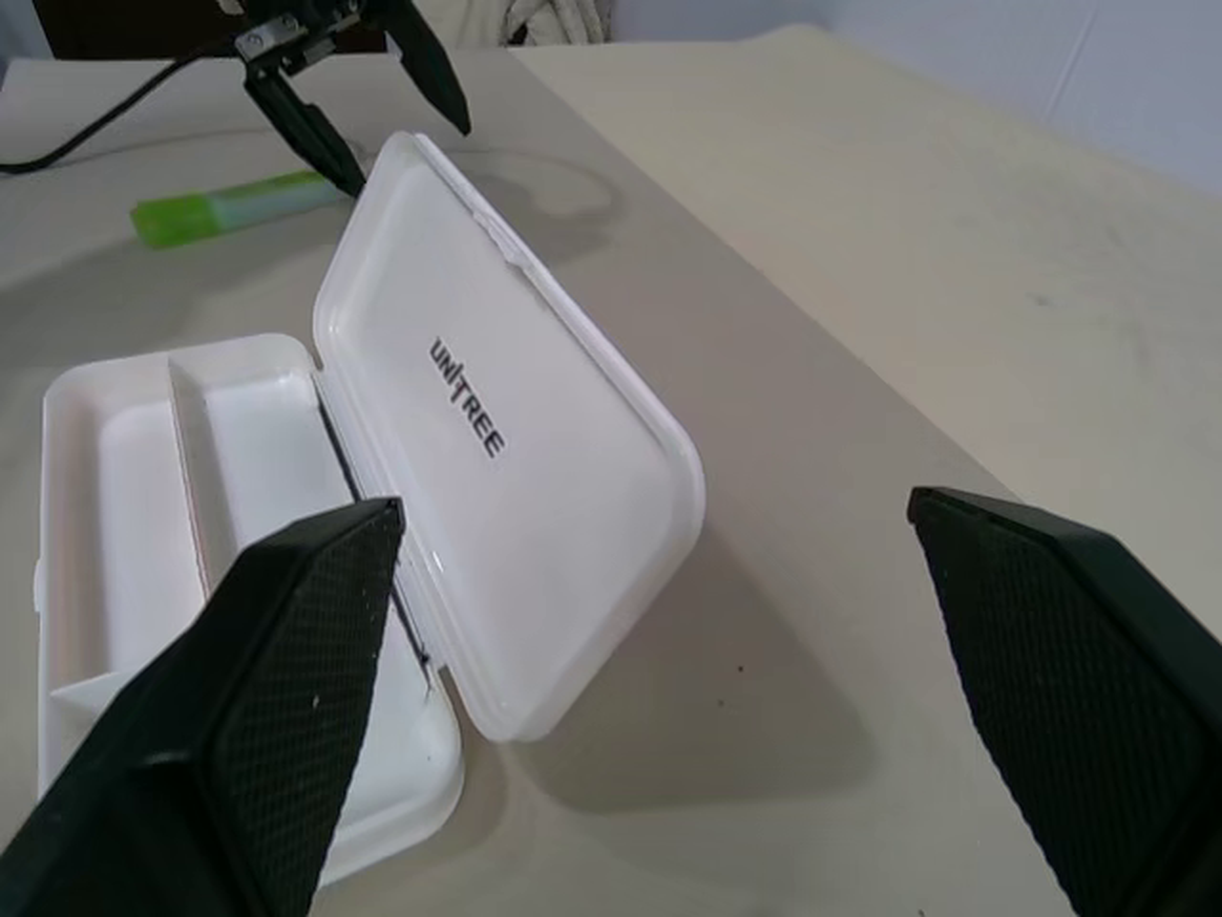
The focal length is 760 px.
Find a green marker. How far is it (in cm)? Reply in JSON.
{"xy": [172, 220], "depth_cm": 34.8}
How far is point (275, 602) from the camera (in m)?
0.067
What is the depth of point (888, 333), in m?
0.353
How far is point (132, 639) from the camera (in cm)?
19.6
